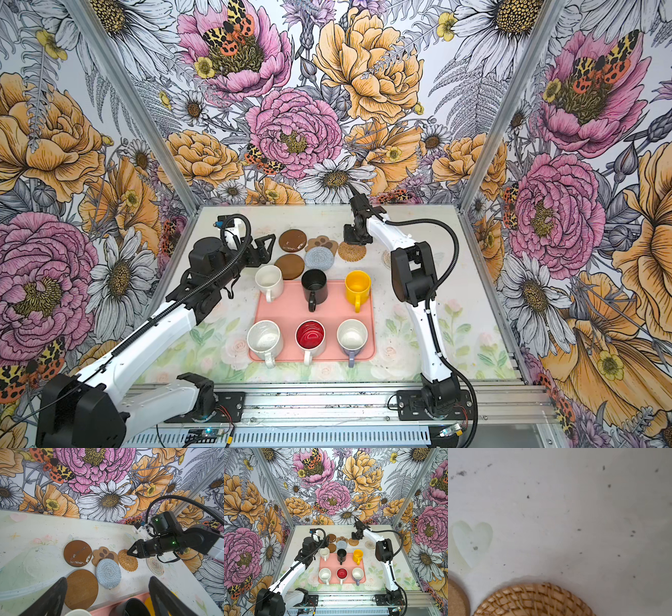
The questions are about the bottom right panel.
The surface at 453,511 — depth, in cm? around 12.1 centimetres
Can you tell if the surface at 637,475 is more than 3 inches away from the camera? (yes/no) yes
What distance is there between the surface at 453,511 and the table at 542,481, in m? around 0.070 metres
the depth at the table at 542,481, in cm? around 12.2 centimetres
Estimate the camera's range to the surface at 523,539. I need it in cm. around 11.9 centimetres
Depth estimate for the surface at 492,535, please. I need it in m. around 0.119 metres
